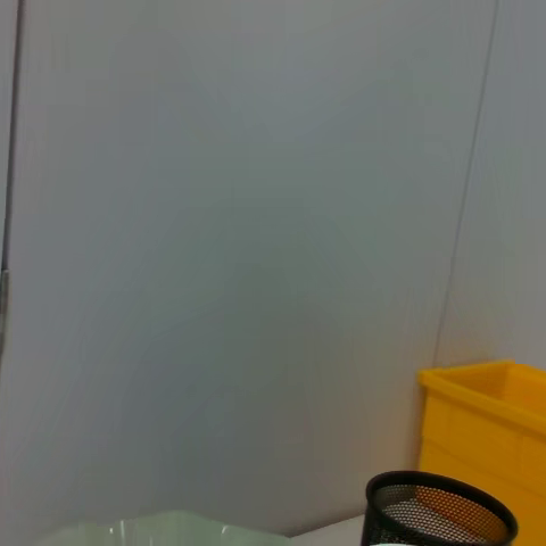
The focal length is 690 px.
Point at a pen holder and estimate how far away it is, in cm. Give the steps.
Pixel: (439, 513)
Opposite edges: (366, 507), (506, 507)
Apparent size = 506 - 366 = 140 px
Real size ≈ 8.4 cm
Depth = focal length · real size / apparent size = 690 · 8.4 / 140 = 41.4 cm
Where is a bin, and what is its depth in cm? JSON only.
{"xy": [509, 432], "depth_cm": 54.1}
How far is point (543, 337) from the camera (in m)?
0.739
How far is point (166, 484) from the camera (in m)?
0.460
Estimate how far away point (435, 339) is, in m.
0.612
